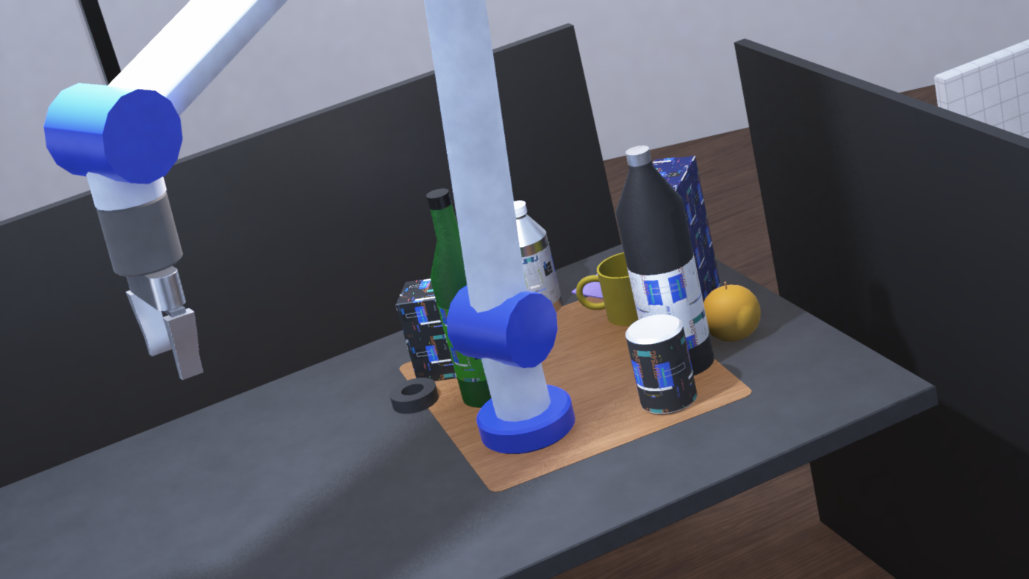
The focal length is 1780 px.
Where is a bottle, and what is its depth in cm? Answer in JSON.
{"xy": [661, 254], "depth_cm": 227.8}
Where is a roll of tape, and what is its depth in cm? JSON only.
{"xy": [414, 395], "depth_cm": 243.9}
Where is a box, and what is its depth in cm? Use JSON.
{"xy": [424, 331], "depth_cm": 247.4}
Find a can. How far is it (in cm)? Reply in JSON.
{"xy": [661, 364], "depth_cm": 224.1}
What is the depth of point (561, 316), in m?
2.606
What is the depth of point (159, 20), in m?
4.751
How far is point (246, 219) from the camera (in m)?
2.764
